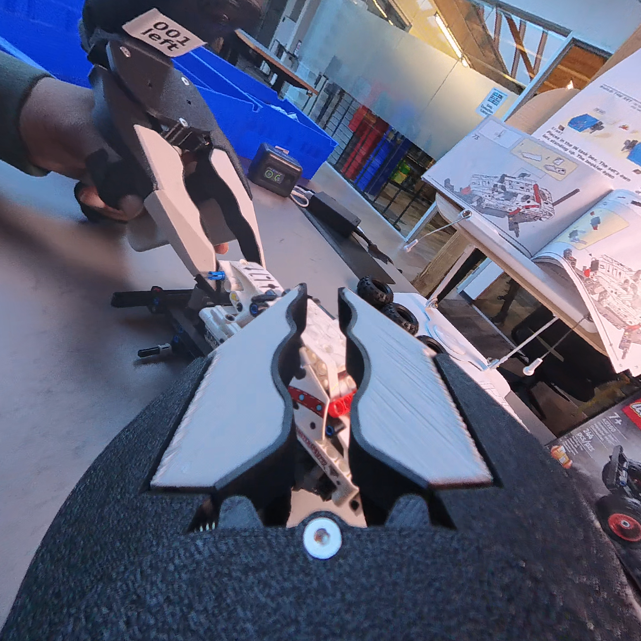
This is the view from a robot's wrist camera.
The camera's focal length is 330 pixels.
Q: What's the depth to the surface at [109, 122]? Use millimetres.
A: 182 millimetres
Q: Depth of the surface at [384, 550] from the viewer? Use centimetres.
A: 5.0 centimetres
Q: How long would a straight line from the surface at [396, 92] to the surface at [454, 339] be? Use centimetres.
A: 499.6 centimetres
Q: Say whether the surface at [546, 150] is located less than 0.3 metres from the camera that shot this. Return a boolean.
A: false
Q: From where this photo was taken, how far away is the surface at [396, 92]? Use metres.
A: 4.420 metres
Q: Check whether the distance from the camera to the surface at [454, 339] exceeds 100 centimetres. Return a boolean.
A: false
